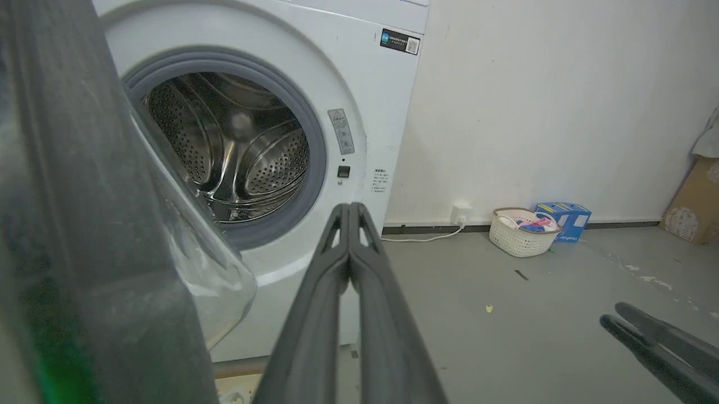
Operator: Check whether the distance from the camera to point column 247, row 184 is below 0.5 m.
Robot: nope
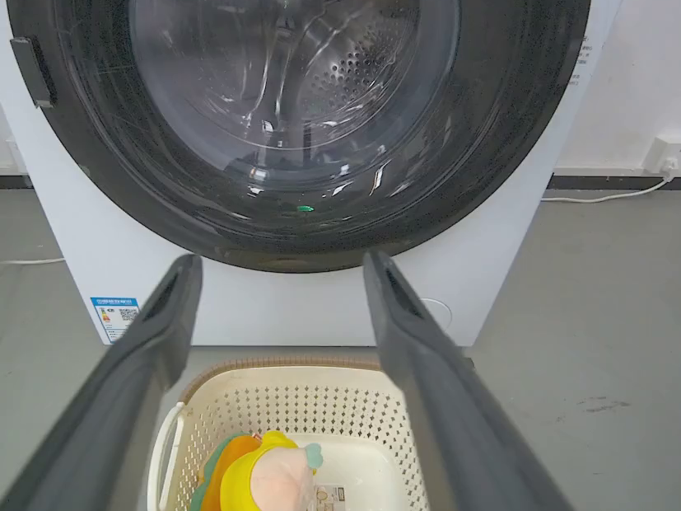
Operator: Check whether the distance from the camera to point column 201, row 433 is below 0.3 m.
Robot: nope
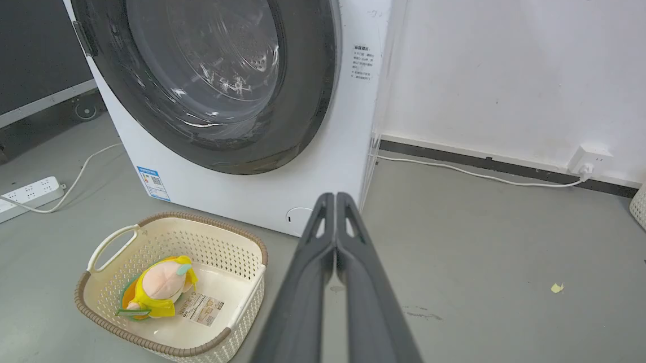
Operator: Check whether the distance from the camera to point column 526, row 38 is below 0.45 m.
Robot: nope
